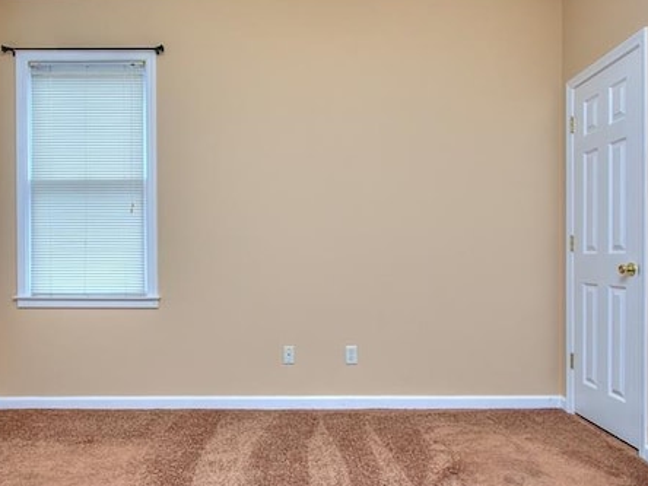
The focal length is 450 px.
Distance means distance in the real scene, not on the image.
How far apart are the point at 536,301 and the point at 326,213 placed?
4.83ft

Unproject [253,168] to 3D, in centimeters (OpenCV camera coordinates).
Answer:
(-47, -48, 290)

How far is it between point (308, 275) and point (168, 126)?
4.35ft

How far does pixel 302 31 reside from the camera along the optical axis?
9.65 feet

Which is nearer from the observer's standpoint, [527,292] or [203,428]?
[203,428]

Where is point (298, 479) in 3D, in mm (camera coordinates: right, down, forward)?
(-117, 1051, 1956)

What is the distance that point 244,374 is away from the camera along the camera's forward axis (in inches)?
113

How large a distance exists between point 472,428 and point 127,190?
256 centimetres

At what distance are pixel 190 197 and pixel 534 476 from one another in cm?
239

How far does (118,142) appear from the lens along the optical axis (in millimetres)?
2846

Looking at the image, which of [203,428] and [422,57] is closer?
[203,428]

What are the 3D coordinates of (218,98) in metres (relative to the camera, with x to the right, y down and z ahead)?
(-0.69, -0.93, 2.89)

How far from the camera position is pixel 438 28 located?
301 cm

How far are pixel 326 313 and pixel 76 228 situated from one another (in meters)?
1.72

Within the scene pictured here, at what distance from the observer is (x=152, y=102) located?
285cm

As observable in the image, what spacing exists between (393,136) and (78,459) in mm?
2562

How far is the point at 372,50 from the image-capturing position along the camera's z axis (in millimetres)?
2971

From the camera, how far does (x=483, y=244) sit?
3.00m

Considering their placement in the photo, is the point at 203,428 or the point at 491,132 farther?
the point at 491,132

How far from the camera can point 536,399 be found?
2996mm

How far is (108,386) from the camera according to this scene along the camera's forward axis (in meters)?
2.80
